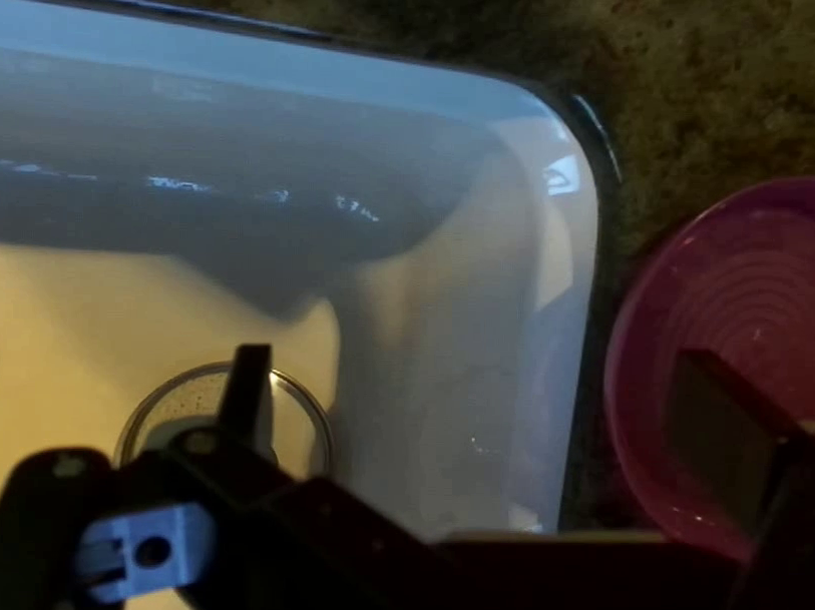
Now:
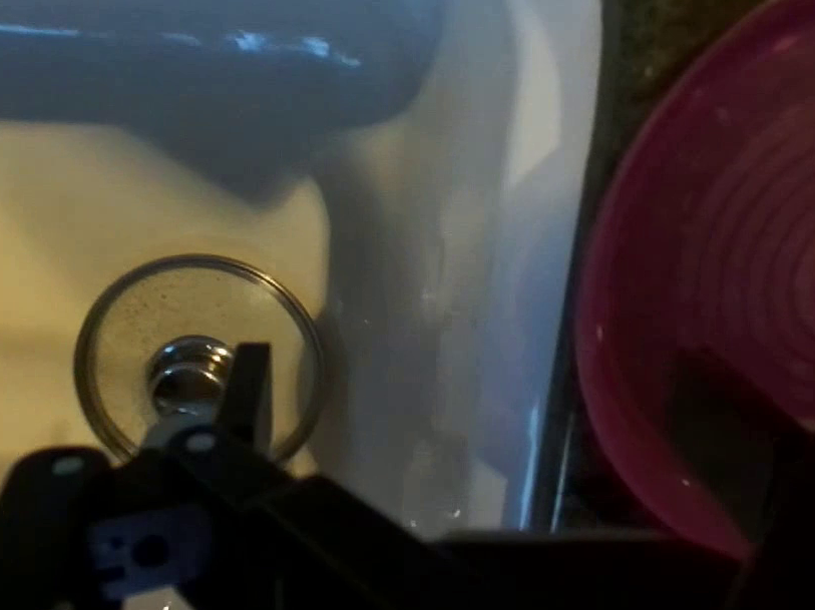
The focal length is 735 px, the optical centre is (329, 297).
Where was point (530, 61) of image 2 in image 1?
[551, 232]
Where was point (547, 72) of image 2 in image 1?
[562, 239]
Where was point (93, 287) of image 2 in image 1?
[141, 390]
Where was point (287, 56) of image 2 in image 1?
[314, 208]
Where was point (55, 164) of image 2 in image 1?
[114, 287]
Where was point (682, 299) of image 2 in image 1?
[658, 384]
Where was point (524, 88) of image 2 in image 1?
[546, 248]
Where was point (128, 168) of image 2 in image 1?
[177, 291]
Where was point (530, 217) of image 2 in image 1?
[550, 332]
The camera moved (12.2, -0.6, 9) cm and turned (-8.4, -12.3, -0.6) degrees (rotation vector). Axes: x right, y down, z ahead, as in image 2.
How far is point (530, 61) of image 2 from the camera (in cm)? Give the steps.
In image 1: (551, 232)
Lens distortion: small
With the camera's turn undone = (551, 232) rotated by (8.4, 12.3, 0.6) degrees = (748, 112)
Shift in x = 748 - 530 = 218 px
Pixels from centre = 748 - 329 = 419 px
Depth = (focal length * move right - pixels from centre * move ahead) / shift = (735 * 12.2 - 419 * 9) / 218 = (8967 - 3771) / 218 = 5196 / 218 = 23.8 cm
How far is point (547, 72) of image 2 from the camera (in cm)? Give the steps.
In image 1: (562, 239)
Lens distortion: small
With the camera's turn undone = (562, 239) rotated by (8.4, 12.3, 0.6) degrees = (761, 120)
Shift in x = 761 - 547 = 214 px
Pixels from centre = 761 - 329 = 432 px
Depth = (focal length * move right - pixels from centre * move ahead) / shift = (735 * 12.2 - 432 * 9) / 214 = (8967 - 3888) / 214 = 5079 / 214 = 23.7 cm
